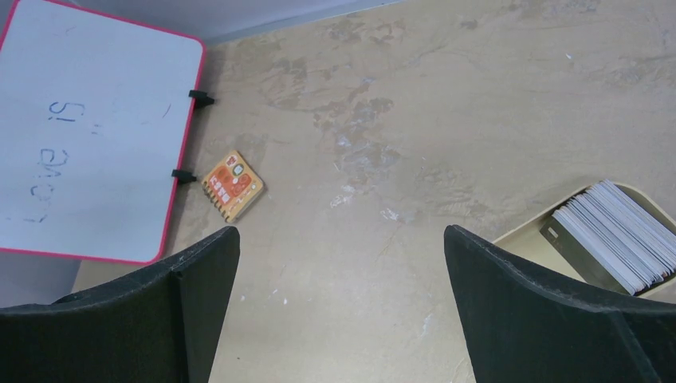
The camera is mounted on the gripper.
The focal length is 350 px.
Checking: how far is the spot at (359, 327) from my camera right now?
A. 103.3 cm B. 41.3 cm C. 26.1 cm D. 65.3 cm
B
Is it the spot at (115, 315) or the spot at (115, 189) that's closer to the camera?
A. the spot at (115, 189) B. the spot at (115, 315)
B
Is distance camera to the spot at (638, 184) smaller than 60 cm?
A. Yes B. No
A
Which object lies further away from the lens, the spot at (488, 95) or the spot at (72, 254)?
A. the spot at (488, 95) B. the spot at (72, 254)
B
